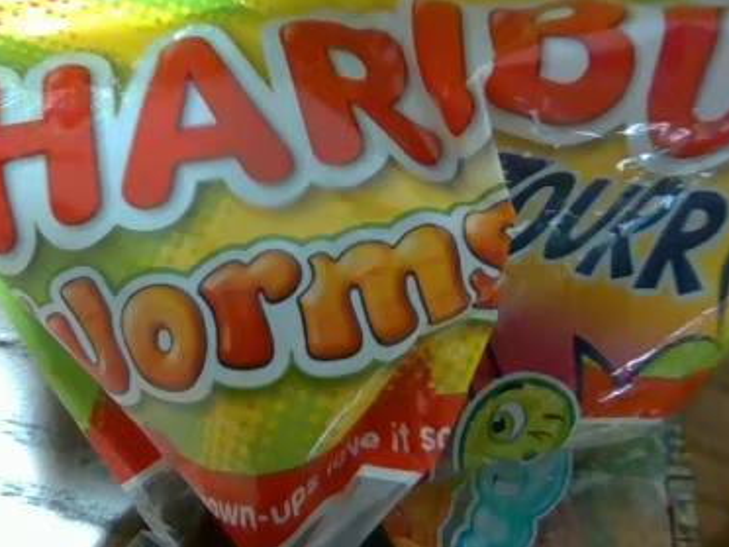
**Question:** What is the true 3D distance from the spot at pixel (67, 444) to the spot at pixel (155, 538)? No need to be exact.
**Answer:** 2 cm.

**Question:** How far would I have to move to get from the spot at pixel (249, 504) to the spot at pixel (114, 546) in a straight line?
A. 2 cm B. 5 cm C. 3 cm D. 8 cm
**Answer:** B. 5 cm

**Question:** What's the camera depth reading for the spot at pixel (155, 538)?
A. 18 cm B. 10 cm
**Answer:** B. 10 cm

